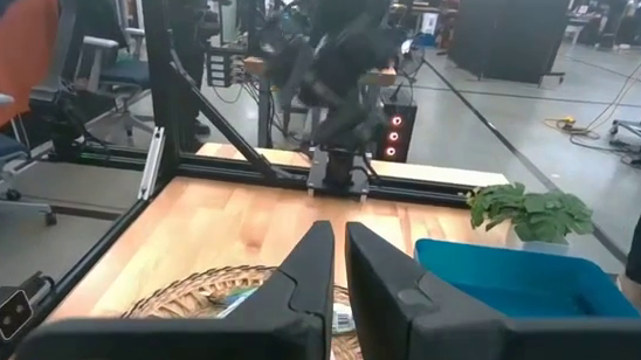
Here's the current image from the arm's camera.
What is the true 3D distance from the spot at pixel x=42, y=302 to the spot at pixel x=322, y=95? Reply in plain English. The spot at pixel x=42, y=302 and the spot at pixel x=322, y=95 sit about 43.8 cm from each other.
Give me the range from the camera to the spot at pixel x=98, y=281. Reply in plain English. From the viewpoint of this photo, the spot at pixel x=98, y=281 is 51.5 cm away.
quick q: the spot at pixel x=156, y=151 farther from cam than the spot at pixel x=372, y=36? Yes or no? yes
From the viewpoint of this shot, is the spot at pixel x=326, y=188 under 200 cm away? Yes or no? yes
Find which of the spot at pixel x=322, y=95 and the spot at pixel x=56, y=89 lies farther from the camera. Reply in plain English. Between the spot at pixel x=56, y=89 and the spot at pixel x=322, y=95, the one that lies farther from the camera is the spot at pixel x=56, y=89.
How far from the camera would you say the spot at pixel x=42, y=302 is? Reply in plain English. The depth at the spot at pixel x=42, y=302 is 46.2 cm.
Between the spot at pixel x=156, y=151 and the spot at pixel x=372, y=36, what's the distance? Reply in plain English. Straight-line distance, the spot at pixel x=156, y=151 to the spot at pixel x=372, y=36: 51.6 cm.
